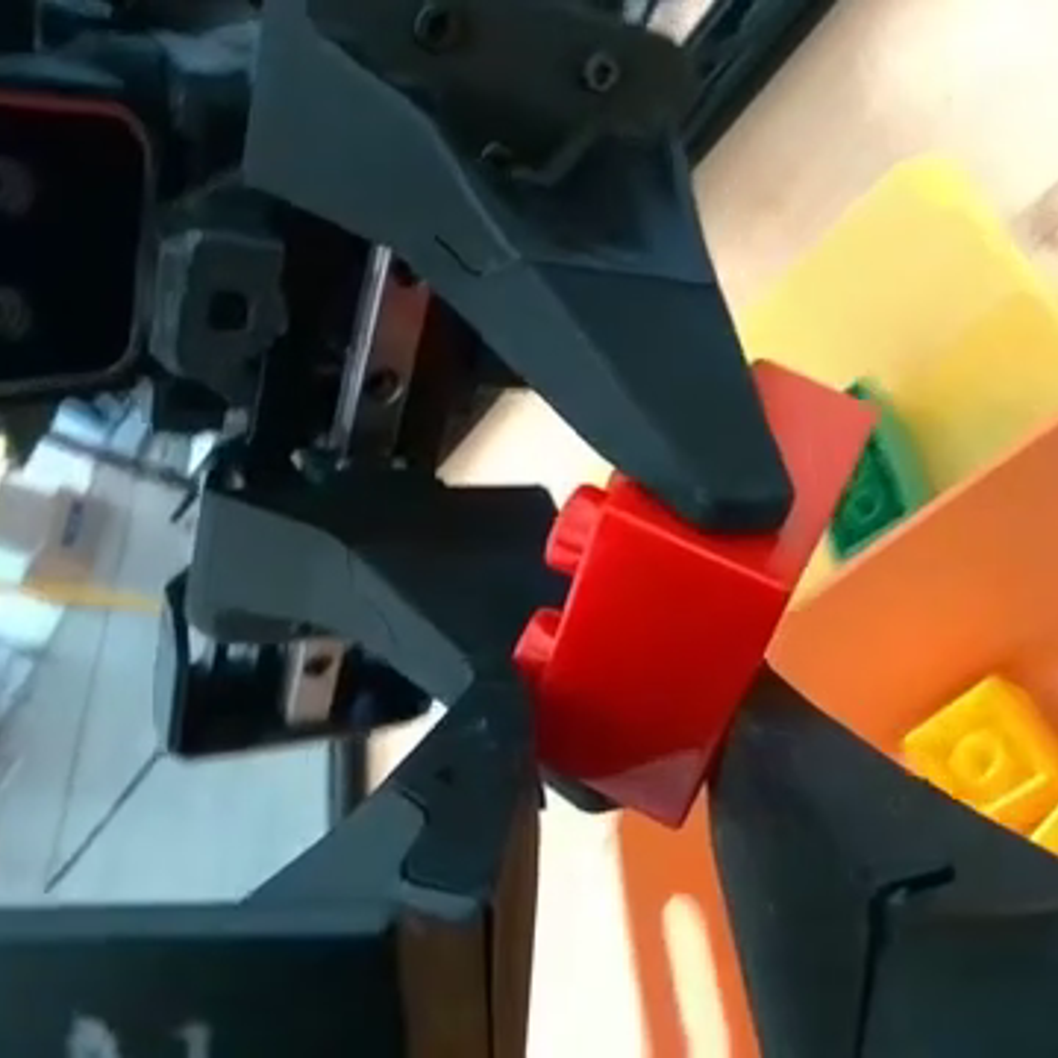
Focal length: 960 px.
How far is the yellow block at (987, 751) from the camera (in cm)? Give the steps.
Physical size ~ 3.5 cm
Edge pixels: (945, 709), (1047, 811)
Size in pixels = sqrt((1047 - 945)**2 + (811 - 709)**2) = 144 px
Distance from the camera = focal length * physical size / size in pixels = 960 * 3.5 / 144 = 23.3 cm
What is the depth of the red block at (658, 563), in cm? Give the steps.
Physical size ~ 2.3 cm
Edge pixels: (559, 515), (776, 621)
Size in pixels = sqrt((776 - 559)**2 + (621 - 515)**2) = 242 px
Distance from the camera = focal length * physical size / size in pixels = 960 * 2.3 / 242 = 9.1 cm
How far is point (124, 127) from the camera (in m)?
0.136
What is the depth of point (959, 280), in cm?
32.5
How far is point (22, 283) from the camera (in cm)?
13.8
